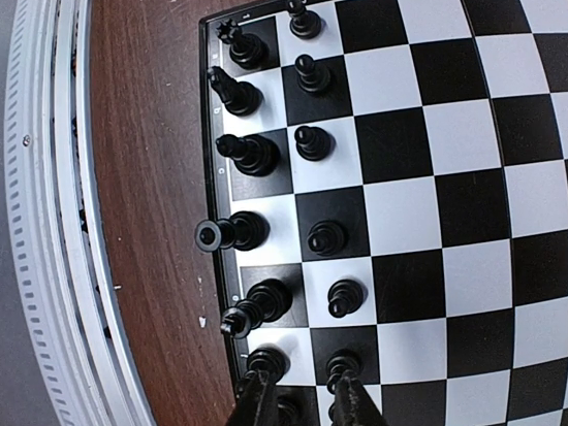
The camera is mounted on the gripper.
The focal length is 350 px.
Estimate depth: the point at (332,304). 13.9 cm
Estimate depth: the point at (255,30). 16.6 cm
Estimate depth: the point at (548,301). 12.4 cm
